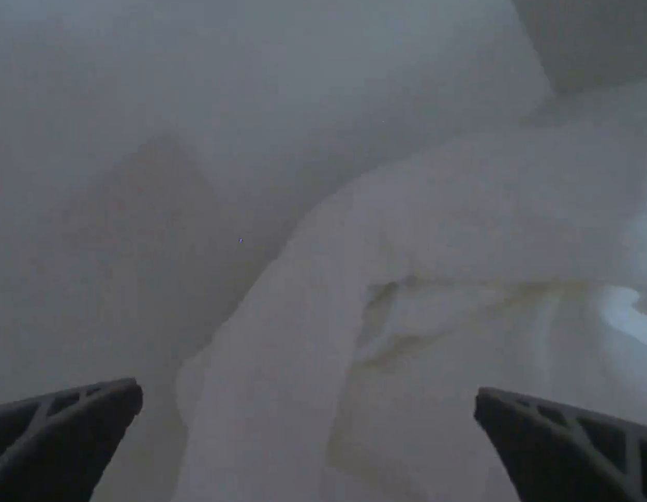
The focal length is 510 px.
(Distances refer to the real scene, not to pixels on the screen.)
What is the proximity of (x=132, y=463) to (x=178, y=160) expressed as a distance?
344mm

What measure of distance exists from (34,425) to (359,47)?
0.583 meters

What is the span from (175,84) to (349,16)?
22.2cm

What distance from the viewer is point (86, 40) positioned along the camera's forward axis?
0.475 metres

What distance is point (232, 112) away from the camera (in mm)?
543

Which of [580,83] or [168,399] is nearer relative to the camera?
[168,399]

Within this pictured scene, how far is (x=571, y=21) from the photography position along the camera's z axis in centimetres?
61.6

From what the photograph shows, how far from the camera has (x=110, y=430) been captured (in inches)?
3.92

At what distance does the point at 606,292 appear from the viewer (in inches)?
6.56

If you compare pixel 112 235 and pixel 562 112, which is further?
pixel 562 112

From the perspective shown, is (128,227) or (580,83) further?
(580,83)

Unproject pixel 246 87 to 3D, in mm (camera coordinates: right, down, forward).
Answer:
(-83, -180, 545)

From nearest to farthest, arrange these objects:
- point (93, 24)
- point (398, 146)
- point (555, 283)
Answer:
point (555, 283) < point (93, 24) < point (398, 146)

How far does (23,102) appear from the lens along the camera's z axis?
1.512 ft

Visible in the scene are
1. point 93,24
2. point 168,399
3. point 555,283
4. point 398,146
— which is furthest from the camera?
point 398,146

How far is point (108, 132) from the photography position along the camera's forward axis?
0.497 metres

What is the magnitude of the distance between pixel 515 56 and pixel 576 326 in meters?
0.615

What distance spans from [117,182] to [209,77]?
5.87 inches

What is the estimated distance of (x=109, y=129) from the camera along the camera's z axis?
0.497 meters

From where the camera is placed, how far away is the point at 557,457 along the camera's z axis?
0.081 m

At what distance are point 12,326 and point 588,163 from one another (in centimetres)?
52.7

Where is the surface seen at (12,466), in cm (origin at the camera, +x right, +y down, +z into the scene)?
(-4.6, 3.2, 6.9)

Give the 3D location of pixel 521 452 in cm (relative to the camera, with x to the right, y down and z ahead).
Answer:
(3.7, 3.8, 9.2)
